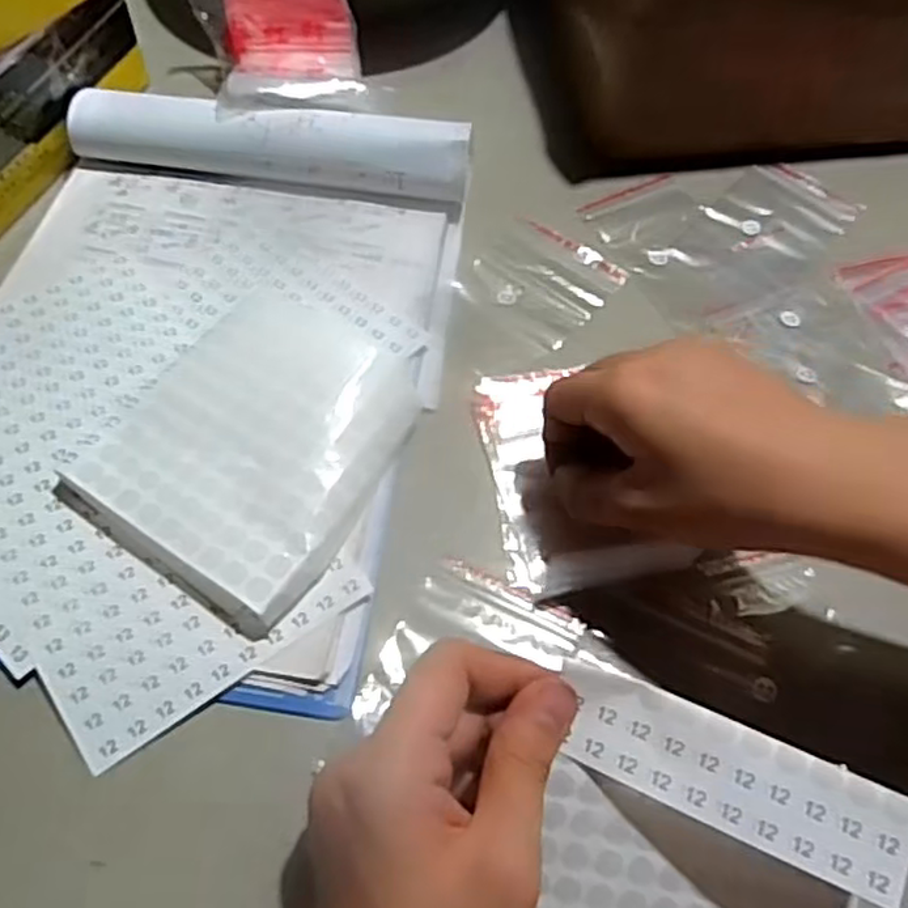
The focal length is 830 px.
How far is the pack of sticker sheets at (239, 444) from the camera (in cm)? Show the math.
Edge pixels: (350, 324), (154, 569)
Physical span ≈ 13.9 cm
Span in the image = √((350 − 154)² + (569 − 324)²) = 314 px
Distance from the camera = focal length × physical span / span in the image = 830 × 13.9 / 314 = 36.7 cm
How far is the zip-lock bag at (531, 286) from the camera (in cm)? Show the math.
Edge pixels: (468, 354), (581, 242)
Physical span ≈ 8.7 cm
Span in the image = √((581 − 468)² + (354 − 242)²) = 159 px
Distance from the camera = focal length × physical span / span in the image = 830 × 8.7 / 159 = 45.4 cm
